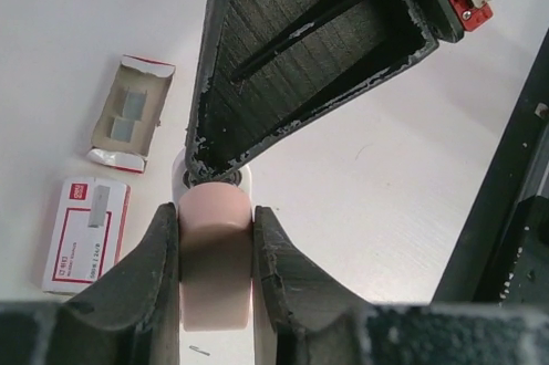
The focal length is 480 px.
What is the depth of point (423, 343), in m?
0.033
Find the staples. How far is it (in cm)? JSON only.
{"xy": [133, 111], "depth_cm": 32.0}
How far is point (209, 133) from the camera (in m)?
0.148
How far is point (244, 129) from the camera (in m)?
0.149
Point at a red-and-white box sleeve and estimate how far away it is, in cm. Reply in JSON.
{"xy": [86, 232], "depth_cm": 27.2}
